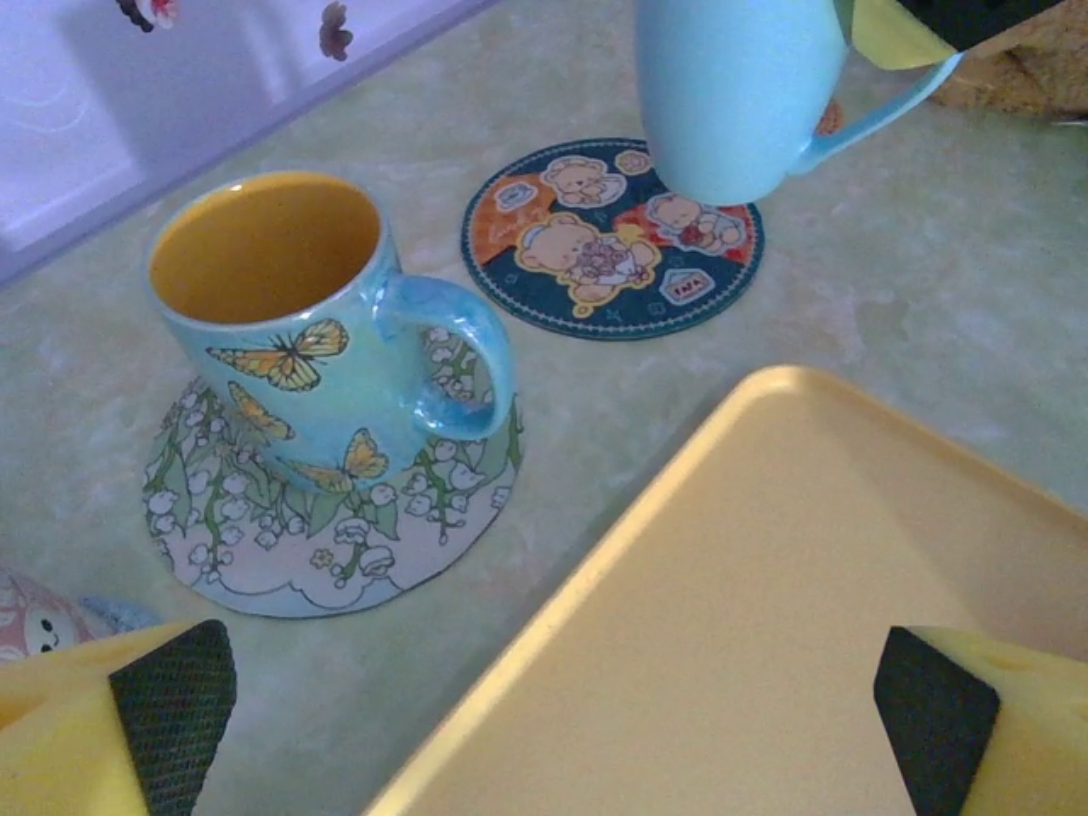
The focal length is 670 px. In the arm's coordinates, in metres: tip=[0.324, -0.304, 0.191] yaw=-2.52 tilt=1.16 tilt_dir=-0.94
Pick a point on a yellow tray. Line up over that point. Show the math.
Yellow tray: at (692, 675)
Where the gripper would land: (571, 792)
Gap right in the image ≈ 0.046 m
Gap up in the image ≈ 0.040 m
Image right, in the arm's axes = (cos(yaw), sin(yaw)) = (cos(-2.52), sin(-2.52)) = (-0.813, -0.582)
Image up, in the arm's axes = (-sin(yaw), cos(yaw)) = (0.582, -0.813)
Move = gap right · image right + gap up · image up = 0.046 · (-0.813, -0.582) + 0.040 · (0.582, -0.813) = (-0.014, -0.059) m
Target = tip + move = (0.324, -0.304) + (-0.014, -0.059) = (0.310, -0.363) m
Length of the move = √((-0.014)² + (-0.059)²) = 0.061 m
Lined up already (within 0.02 m)? 0.061 ≥ 0.02, so no
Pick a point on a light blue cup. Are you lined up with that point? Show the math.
Light blue cup: at (738, 75)
Where the gripper would land: (571, 792)
Gap right in the image ≈ 0.062 m
Gap up in the image ≈ 0.197 m
Image right, in the arm's axes = (cos(yaw), sin(yaw)) = (cos(-2.52), sin(-2.52)) = (-0.813, -0.582)
Image up, in the arm's axes = (-sin(yaw), cos(yaw)) = (0.582, -0.813)
Move = gap right · image right + gap up · image up = 0.062 · (-0.813, -0.582) + 0.197 · (0.582, -0.813) = (0.064, -0.196) m
Target = tip + move = (0.324, -0.304) + (0.064, -0.196) = (0.388, -0.500) m
Length of the move = √(0.064² + (-0.196)²) = 0.206 m
Lined up (within 0.02 m)? 0.206 ≥ 0.02, so no
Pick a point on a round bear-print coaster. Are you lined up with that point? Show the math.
Round bear-print coaster: at (580, 242)
Where the gripper would land: (571, 792)
Gap right in the image ≈ 0.008 m
Gap up in the image ≈ 0.288 m
Image right, in the arm's axes = (cos(yaw), sin(yaw)) = (cos(-2.52), sin(-2.52)) = (-0.813, -0.582)
Image up, in the arm's axes = (-sin(yaw), cos(yaw)) = (0.582, -0.813)
Move = gap right · image right + gap up · image up = 0.008 · (-0.813, -0.582) + 0.288 · (0.582, -0.813) = (0.161, -0.239) m
Target = tip + move = (0.324, -0.304) + (0.161, -0.239) = (0.485, -0.543) m
Length of the move = √(0.161² + (-0.239)²) = 0.288 m
Lined up (within 0.02 m)? 0.288 ≥ 0.02, so no
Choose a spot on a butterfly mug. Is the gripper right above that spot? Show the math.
Butterfly mug: at (281, 289)
Where the gripper would land: (571, 792)
Gap right in the image ≈ -0.121 m
Gap up in the image ≈ 0.179 m
Image right, in the arm's axes = (cos(yaw), sin(yaw)) = (cos(-2.52), sin(-2.52)) = (-0.813, -0.582)
Image up, in the arm's axes = (-sin(yaw), cos(yaw)) = (0.582, -0.813)
Move = gap right · image right + gap up · image up = -0.121 · (-0.813, -0.582) + 0.179 · (0.582, -0.813) = (0.203, -0.075) m
Target = tip + move = (0.324, -0.304) + (0.203, -0.075) = (0.527, -0.379) m
Length of the move = √(0.203² + (-0.075)²) = 0.216 m
Lined up (within 0.02 m)? 0.216 ≥ 0.02, so no
